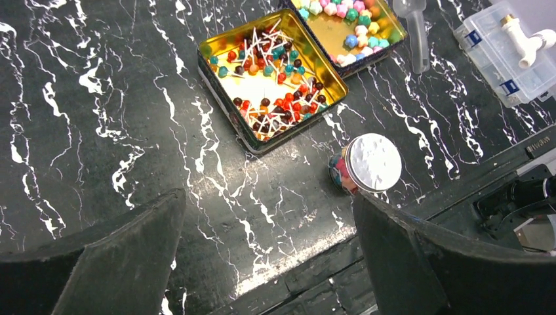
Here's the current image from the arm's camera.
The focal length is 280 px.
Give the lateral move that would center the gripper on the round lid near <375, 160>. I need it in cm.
14.5 cm to the right.
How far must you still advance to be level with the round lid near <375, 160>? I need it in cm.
17.0 cm.
